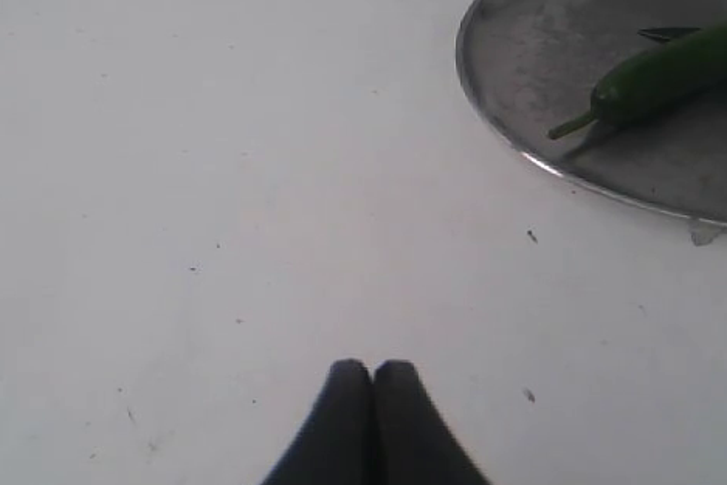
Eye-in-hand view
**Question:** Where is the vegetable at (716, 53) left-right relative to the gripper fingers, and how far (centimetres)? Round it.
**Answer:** right by 16

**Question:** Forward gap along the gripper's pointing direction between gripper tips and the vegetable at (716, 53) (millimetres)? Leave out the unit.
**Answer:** 253

